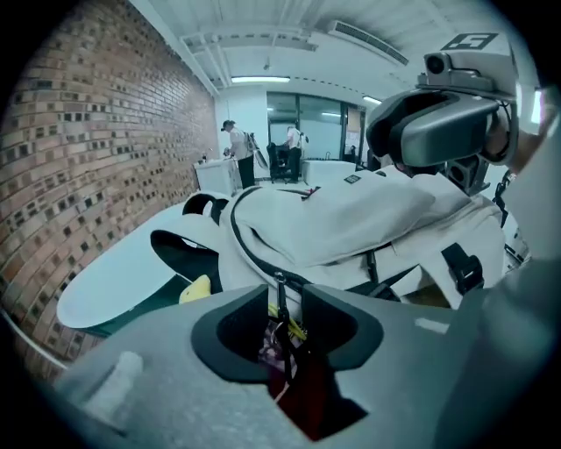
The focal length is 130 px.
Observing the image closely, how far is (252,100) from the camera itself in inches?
106.49

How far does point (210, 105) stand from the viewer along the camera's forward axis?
2.257 meters

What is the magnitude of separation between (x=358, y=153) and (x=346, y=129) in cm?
96.7

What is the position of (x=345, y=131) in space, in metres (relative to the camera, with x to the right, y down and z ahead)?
(2.111, -2.998, 3.689)

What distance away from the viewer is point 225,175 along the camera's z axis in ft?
6.651

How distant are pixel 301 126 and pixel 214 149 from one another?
101.93 inches

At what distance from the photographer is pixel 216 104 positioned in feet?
8.258

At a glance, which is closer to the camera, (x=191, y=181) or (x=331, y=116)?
(x=191, y=181)

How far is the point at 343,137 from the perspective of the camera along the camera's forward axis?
12.453ft

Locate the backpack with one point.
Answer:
[351,210]

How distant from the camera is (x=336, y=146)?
396.3 cm

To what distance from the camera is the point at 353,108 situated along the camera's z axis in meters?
3.335

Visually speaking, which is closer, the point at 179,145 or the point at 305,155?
the point at 179,145

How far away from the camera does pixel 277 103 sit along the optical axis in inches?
119.05

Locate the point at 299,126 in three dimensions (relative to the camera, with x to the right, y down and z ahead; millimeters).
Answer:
(498, -2810, 3461)

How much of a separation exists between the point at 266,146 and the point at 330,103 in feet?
8.388

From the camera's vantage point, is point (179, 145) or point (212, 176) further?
point (212, 176)

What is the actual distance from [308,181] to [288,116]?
2.068 metres
